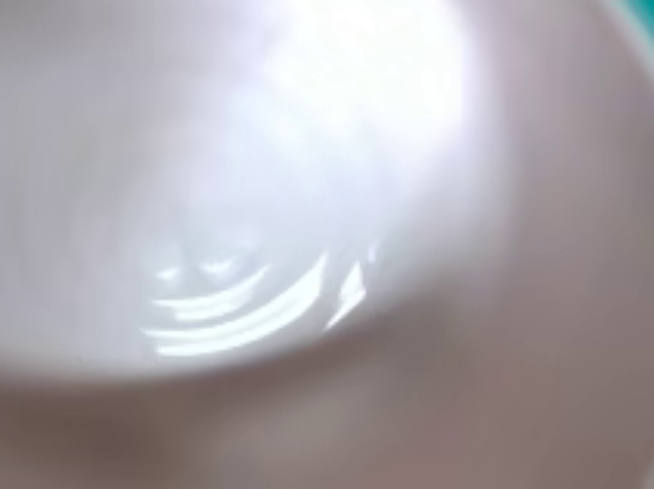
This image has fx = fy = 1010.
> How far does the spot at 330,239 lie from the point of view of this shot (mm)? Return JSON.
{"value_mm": 153}
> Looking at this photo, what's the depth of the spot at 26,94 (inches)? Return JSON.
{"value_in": 5.5}
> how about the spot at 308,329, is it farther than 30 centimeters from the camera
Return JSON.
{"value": false}
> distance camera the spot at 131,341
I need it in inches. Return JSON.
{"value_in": 6.2}
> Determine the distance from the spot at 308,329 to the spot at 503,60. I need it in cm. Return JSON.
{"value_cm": 5.2}
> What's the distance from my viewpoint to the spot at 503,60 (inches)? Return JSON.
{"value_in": 5.4}
